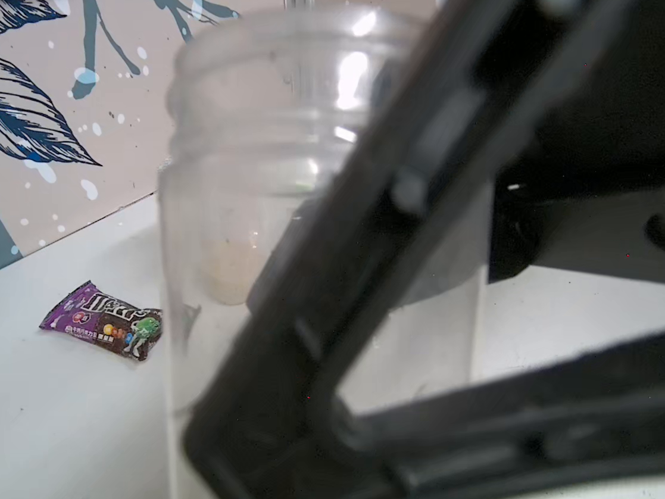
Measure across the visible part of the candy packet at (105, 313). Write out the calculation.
True size ≈ 4.5 cm
Endpoints: (95, 345), (111, 296)
Size in pixels = √((111 - 95)² + (345 - 296)²) = 52 px
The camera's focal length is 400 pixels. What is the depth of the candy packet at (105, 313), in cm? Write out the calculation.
Depth = focal length × true size / size in pixels = 400 × 4.5 / 52 = 34.6 cm
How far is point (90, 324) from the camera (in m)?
0.366
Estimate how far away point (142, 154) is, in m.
0.606
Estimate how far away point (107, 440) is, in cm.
29.8
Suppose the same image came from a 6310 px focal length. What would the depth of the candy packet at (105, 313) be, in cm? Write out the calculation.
Depth = focal length × true size / size in pixels = 6310 × 4.5 / 52 = 546.1 cm
